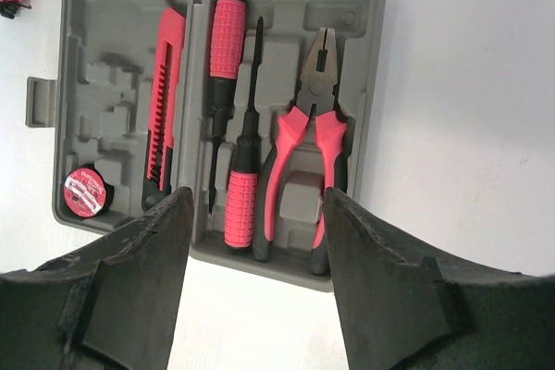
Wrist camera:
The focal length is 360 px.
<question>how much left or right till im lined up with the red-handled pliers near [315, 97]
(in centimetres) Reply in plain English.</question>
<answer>In the left-right direction, the red-handled pliers near [315, 97] are displaced from the claw by 3.7 cm right.</answer>
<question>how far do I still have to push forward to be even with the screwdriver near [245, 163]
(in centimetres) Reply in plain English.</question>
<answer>The fingertips would draw level with the screwdriver near [245, 163] after a forward move of 7.1 cm.</answer>
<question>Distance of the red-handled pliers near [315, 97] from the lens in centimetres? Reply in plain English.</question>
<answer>The camera is separated from the red-handled pliers near [315, 97] by 23.1 cm.</answer>
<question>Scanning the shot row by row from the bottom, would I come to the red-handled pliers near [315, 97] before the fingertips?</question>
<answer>No.</answer>
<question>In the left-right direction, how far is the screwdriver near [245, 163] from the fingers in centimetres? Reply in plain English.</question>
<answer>The off-center distance of the screwdriver near [245, 163] from the gripper centerline is 0.9 cm left.</answer>
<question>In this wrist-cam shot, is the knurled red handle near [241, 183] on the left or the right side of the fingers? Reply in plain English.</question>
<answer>The knurled red handle near [241, 183] is positioned to the gripper's left.</answer>
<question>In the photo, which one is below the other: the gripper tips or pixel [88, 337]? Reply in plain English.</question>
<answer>Pixel [88, 337] appears below the gripper tips in the photo.</answer>
